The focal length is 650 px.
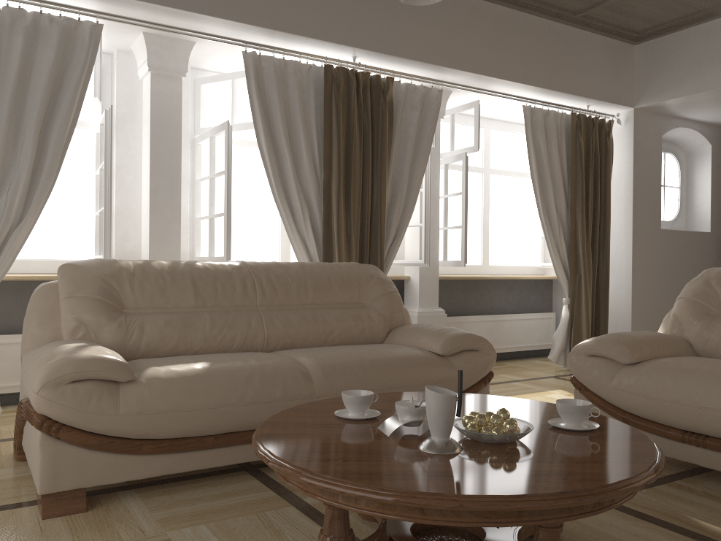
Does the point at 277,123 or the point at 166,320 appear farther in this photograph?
the point at 277,123

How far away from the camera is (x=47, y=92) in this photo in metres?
3.40

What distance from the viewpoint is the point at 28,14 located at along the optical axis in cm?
338

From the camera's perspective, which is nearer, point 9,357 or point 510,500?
point 510,500

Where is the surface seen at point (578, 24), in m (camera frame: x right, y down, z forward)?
(1.77, -2.00, 5.26)

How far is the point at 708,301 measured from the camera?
3.19 metres

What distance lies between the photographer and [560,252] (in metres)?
5.53

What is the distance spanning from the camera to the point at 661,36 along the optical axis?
18.1ft

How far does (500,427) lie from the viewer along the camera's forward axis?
5.80 ft

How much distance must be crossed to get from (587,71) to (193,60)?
3194 millimetres

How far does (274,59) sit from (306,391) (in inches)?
91.7

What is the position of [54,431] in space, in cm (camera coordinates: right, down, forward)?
(-105, 55, 221)

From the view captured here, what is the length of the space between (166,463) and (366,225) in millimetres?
2361

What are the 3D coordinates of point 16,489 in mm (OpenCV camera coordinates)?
(-1328, 845, 2494)

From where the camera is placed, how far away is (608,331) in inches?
234

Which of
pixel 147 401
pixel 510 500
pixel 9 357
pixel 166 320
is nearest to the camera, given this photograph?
pixel 510 500

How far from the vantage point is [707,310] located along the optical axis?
3170mm

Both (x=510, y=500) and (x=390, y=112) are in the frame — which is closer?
(x=510, y=500)

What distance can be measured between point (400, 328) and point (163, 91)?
214 centimetres

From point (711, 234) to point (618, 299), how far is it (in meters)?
1.39

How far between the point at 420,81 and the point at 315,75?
86 cm

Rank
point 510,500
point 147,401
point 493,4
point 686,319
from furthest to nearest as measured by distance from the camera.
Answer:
point 493,4 > point 686,319 > point 147,401 > point 510,500

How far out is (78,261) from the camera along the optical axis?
119 inches
